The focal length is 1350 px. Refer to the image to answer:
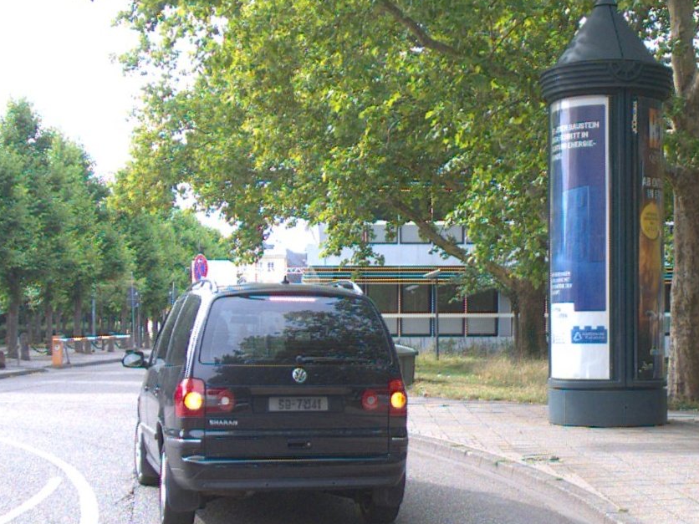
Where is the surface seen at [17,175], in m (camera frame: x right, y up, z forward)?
(-12.13, 3.02, 50.36)

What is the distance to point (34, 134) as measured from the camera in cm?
5744

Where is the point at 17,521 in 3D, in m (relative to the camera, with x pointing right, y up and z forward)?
(-2.52, -1.89, 10.38)

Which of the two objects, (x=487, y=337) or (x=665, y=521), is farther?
(x=487, y=337)

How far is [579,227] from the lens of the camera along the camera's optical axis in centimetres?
1697

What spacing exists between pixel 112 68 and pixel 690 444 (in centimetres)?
2760

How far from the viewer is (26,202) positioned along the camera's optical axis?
50.0 meters

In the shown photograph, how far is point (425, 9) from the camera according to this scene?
17.8 m

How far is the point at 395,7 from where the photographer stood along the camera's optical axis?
63.1 ft

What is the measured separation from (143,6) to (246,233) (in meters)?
26.4

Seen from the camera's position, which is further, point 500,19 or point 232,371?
point 500,19

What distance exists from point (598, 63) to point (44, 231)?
42525 mm

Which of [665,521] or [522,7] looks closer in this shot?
[665,521]

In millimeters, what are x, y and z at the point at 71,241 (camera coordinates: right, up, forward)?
(-11545, 795, 56989)

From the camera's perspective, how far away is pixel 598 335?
660 inches

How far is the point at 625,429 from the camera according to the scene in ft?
52.8

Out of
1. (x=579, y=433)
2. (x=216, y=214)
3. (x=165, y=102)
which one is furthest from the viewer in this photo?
(x=216, y=214)

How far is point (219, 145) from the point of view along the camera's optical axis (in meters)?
36.6

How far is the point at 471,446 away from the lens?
47.5ft

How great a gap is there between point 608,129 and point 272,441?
9163mm

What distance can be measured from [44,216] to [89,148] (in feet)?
65.5

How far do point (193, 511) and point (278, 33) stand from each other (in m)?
11.3

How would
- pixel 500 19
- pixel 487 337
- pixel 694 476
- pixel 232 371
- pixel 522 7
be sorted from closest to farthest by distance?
pixel 232 371 < pixel 694 476 < pixel 522 7 < pixel 500 19 < pixel 487 337
